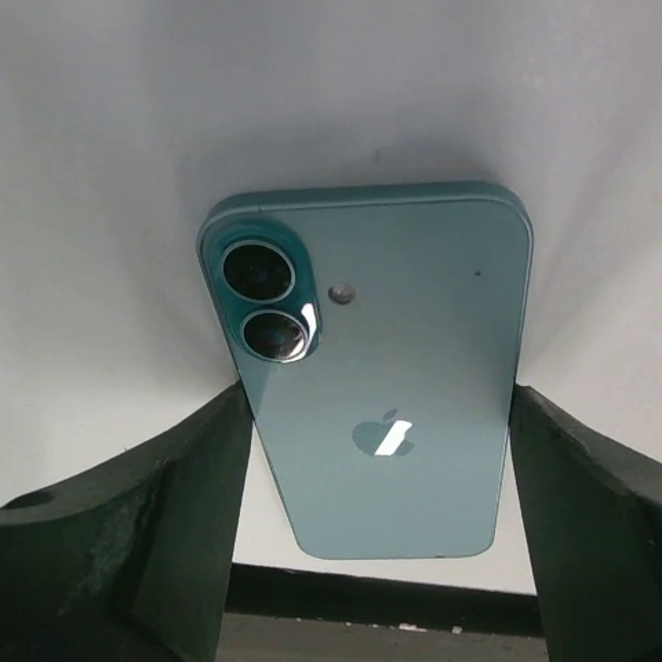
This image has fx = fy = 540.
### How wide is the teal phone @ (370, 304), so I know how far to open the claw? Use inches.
Around 2.8 inches across.

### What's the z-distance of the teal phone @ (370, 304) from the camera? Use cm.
It's about 12.4 centimetres away.

